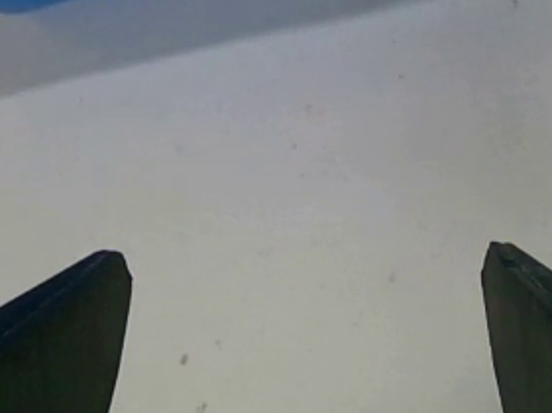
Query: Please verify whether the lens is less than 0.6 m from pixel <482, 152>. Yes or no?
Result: yes
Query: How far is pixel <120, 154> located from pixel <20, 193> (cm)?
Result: around 9.1 cm
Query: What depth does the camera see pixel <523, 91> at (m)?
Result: around 0.313 m
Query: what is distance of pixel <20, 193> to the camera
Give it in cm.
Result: around 50.2 cm
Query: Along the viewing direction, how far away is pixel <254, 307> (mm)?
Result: around 386 mm
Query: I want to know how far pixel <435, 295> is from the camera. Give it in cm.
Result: around 32.9 cm
